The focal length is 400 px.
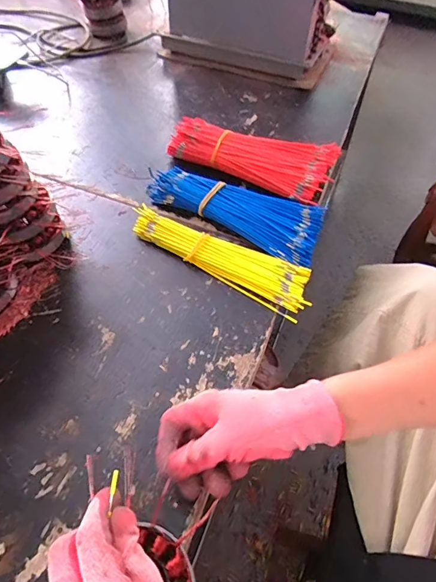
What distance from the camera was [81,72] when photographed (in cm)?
79.4

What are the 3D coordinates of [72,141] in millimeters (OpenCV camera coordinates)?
(-235, -243, 651)

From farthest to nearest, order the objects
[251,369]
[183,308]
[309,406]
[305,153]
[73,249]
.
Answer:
[305,153] → [73,249] → [183,308] → [251,369] → [309,406]

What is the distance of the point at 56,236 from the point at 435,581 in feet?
1.740

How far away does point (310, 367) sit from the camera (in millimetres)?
600

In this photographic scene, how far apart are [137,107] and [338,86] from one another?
1.323 ft

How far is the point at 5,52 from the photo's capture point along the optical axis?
72.4 centimetres

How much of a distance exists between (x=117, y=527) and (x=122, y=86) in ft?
2.483

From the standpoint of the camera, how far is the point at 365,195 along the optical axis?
4.683 ft

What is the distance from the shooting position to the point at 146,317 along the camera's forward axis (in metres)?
0.468

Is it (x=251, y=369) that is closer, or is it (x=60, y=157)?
(x=251, y=369)

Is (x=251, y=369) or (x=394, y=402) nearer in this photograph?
(x=394, y=402)

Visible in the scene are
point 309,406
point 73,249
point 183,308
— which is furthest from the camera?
point 73,249

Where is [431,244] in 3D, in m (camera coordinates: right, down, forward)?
(0.627, -0.136, 1.150)

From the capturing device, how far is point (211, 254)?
50.2cm

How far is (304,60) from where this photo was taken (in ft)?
2.462

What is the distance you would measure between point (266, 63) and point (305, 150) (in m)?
0.311

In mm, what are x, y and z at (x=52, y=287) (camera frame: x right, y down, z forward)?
(-196, -5, 488)

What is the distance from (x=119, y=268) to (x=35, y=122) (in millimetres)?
384

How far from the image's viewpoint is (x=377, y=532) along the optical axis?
46.2 cm

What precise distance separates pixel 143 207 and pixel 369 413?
37.6cm

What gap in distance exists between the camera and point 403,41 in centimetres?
212.0
